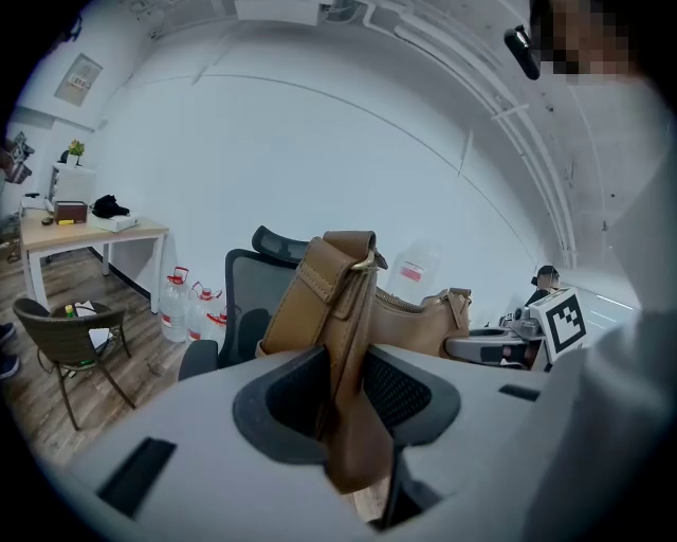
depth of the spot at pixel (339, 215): 1048 mm
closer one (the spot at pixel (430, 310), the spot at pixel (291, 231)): the spot at pixel (430, 310)
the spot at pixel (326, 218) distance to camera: 1039 mm
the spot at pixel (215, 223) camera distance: 911 mm
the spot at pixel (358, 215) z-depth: 1068 mm
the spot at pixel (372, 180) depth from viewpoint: 1027 mm
